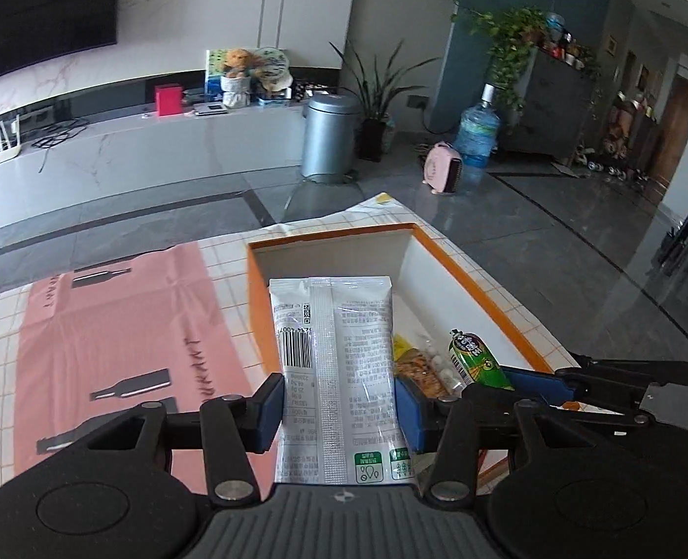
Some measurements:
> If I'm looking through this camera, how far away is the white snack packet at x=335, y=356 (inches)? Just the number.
5.9
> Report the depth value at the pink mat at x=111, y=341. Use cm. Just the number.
37.0
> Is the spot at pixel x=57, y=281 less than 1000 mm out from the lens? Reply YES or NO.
YES
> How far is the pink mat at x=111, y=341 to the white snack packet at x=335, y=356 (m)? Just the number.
0.353
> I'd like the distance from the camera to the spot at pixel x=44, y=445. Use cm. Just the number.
25.1
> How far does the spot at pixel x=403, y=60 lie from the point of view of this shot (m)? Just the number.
1.983
